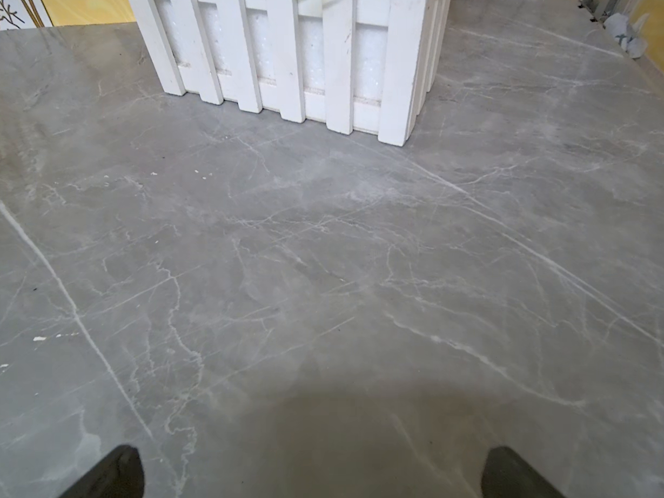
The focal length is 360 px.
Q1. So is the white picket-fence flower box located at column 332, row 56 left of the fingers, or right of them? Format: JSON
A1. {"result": "right"}

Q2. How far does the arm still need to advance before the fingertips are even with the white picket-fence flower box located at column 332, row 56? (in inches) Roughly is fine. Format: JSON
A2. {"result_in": 7}

